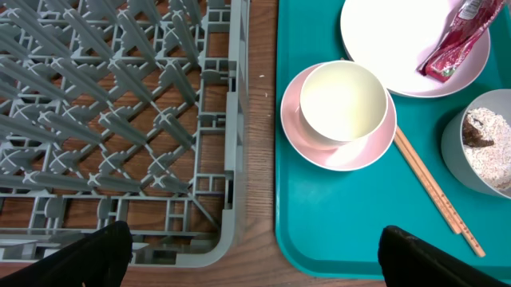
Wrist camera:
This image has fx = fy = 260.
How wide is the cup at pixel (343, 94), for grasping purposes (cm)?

7.9 cm

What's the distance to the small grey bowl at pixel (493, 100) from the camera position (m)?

0.291 m

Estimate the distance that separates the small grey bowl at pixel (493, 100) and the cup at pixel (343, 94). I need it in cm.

19.6 cm

